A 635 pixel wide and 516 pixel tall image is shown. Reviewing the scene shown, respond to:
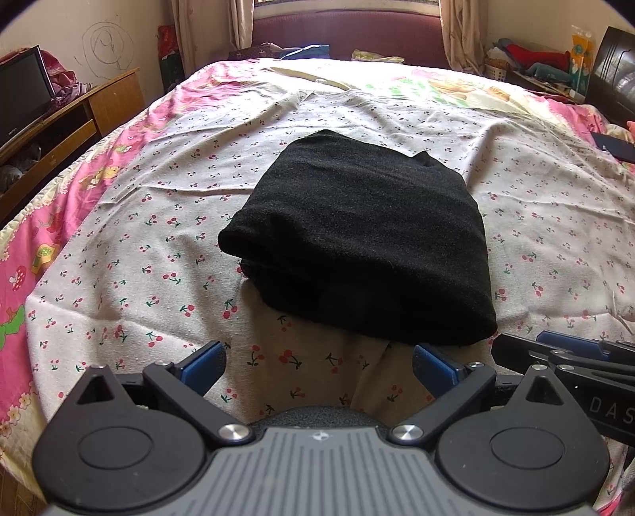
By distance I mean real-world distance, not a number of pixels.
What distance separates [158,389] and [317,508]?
6.0 cm

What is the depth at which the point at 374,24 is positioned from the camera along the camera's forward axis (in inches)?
58.02

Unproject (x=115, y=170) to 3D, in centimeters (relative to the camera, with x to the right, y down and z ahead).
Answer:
(-38.1, -19.6, 43.1)

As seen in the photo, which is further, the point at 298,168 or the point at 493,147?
the point at 493,147

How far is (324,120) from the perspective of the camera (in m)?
0.498

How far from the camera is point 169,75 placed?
1.736 m

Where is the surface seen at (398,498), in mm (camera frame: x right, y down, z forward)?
(14, 39, 40)

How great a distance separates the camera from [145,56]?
1.473 metres

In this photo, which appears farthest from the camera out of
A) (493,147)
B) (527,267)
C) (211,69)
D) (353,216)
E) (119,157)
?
(211,69)

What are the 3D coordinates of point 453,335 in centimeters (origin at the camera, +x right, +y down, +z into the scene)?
(9.8, 4.5, 19.9)

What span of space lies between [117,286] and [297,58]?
5.891 ft

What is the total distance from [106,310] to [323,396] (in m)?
0.214

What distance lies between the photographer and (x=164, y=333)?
0.220m

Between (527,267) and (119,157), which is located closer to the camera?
(527,267)

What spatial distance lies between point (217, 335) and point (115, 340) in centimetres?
9.7

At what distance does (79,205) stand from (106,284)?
10.74 inches

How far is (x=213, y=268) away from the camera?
0.263 metres

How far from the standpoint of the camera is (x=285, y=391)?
0.677 ft

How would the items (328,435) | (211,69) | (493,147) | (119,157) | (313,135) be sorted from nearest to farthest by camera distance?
(328,435)
(313,135)
(493,147)
(119,157)
(211,69)

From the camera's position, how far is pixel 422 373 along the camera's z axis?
0.128m

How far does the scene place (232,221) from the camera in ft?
0.660

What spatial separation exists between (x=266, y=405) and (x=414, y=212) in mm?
188
